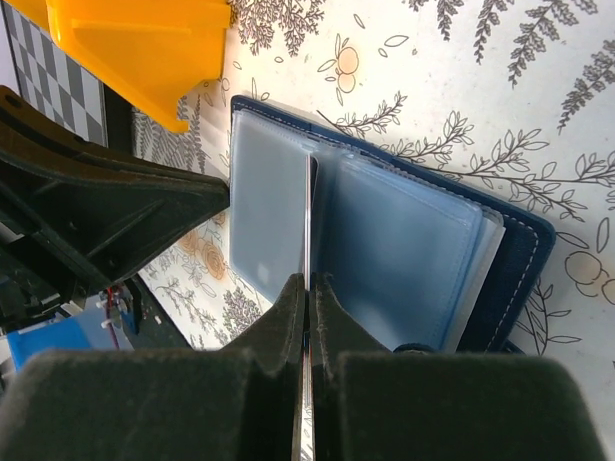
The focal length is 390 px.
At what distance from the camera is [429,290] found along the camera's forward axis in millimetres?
132

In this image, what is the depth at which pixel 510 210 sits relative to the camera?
0.377 ft

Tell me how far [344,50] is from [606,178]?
0.097m

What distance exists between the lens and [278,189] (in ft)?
0.595

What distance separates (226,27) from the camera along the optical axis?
7.35 inches

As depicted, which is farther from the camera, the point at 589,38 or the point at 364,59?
the point at 364,59

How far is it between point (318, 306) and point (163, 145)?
0.736 ft

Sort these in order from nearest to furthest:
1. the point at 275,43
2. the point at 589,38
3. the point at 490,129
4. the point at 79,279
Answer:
the point at 589,38 < the point at 490,129 < the point at 275,43 < the point at 79,279

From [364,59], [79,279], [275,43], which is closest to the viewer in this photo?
[364,59]

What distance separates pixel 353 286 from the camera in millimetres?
161

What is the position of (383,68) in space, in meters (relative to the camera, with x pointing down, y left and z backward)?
(-0.057, -0.027, -0.138)

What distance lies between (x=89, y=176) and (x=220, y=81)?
0.083 m

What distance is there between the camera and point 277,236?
0.191m

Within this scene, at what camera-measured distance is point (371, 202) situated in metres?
0.143

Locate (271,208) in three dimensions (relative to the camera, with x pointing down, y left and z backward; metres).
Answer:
(-0.011, 0.017, -0.189)

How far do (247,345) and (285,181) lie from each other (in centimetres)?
10.6

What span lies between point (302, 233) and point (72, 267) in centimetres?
12.0

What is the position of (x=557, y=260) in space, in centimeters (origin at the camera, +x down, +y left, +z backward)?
(0.9, -7.3, -11.2)

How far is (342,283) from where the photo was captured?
0.166 metres

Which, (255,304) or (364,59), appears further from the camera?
(255,304)

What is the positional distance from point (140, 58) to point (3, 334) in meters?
0.385

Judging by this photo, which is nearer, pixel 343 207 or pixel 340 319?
pixel 340 319

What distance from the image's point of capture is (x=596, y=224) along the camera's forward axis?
0.103 meters
